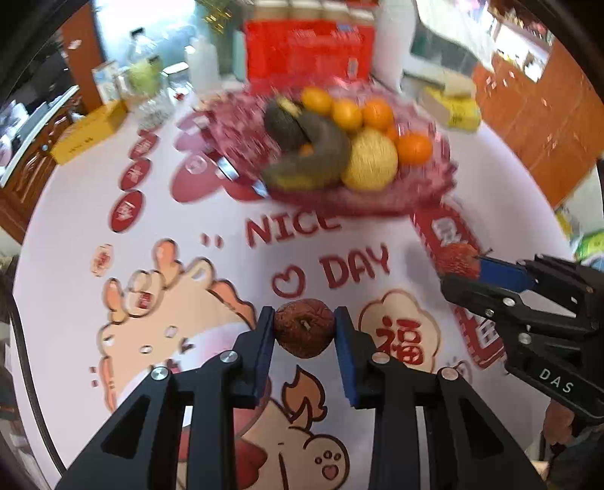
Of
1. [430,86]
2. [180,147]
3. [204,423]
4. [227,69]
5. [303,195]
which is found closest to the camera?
[204,423]

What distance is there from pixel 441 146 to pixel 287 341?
26.1 cm

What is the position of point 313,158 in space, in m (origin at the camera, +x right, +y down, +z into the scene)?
(0.009, -0.068, 0.154)

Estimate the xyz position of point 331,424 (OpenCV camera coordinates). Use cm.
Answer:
(2.4, 13.4, 14.7)

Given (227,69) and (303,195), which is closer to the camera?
(303,195)

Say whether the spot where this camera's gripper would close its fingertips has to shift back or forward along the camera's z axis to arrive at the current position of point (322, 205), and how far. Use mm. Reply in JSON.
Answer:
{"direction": "forward", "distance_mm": 21}

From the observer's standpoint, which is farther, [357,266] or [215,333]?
[357,266]

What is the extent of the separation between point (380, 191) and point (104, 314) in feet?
1.018

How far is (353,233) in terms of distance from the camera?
226 millimetres

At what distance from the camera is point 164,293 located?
7.27 inches

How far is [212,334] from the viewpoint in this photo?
173 mm

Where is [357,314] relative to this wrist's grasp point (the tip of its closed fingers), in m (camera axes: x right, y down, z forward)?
(0.049, 0.015, 0.060)

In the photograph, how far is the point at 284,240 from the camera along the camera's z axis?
0.712 ft

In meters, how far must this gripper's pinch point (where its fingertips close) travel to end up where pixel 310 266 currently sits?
0.081

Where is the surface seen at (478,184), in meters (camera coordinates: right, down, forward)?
(0.298, -0.119, 0.292)

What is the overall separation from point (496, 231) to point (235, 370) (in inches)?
14.48

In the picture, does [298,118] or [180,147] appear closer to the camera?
[298,118]

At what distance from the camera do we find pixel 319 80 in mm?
269

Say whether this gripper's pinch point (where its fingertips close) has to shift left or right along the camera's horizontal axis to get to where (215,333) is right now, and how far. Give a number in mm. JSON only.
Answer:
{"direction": "left", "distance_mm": 70}

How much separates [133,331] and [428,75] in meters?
0.655

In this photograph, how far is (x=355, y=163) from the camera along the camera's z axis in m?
0.200

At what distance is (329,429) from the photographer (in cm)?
14.5

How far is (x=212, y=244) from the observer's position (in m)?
0.210

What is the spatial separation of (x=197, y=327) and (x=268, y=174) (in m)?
0.134

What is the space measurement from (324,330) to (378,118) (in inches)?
8.68

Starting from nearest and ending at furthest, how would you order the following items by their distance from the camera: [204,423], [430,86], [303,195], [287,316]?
1. [204,423]
2. [287,316]
3. [303,195]
4. [430,86]

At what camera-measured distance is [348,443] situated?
13.9cm
